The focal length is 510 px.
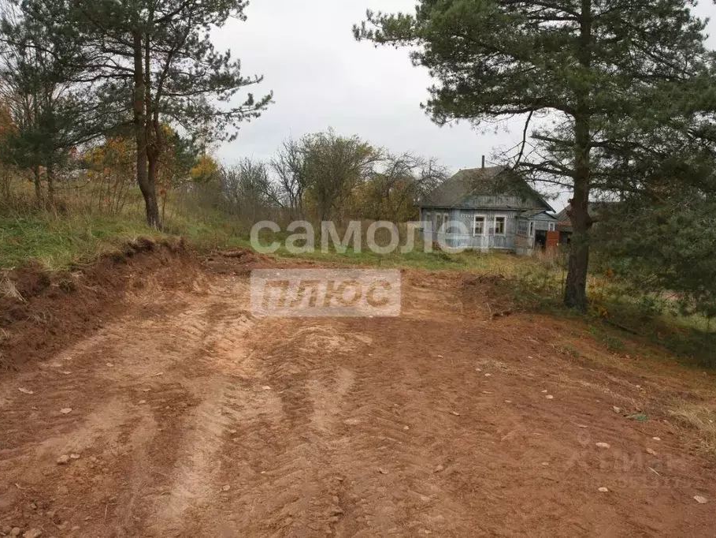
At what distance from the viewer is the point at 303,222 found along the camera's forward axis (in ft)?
66.6

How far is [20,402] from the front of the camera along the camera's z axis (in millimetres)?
4486

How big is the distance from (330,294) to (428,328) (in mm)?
3010

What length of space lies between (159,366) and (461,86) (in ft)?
26.6

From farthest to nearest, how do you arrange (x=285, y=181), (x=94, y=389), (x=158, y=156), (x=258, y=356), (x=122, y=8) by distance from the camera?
(x=285, y=181) > (x=158, y=156) > (x=122, y=8) > (x=258, y=356) > (x=94, y=389)

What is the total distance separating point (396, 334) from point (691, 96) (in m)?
5.94

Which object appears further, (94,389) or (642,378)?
(642,378)

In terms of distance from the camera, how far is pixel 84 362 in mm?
5573

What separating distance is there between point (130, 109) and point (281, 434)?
1047 cm

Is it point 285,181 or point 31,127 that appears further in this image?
point 285,181

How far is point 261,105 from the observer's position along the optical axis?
13.4 metres

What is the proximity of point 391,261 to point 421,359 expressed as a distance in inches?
416

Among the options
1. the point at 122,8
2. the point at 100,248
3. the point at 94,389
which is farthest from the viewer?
the point at 122,8

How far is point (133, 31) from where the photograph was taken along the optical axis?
1113cm

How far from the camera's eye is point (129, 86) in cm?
1244

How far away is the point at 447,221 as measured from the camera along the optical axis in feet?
98.8

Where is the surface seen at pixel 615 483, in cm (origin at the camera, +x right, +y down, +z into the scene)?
(185, 154, 362)

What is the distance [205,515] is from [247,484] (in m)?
0.41

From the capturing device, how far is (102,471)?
3.60 m

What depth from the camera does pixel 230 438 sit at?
4335 millimetres

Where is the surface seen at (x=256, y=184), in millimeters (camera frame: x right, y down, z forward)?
(-4318, -3602, 21749)

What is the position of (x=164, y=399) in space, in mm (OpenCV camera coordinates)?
(-1843, 1242, 4882)

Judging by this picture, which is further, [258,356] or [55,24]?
[55,24]
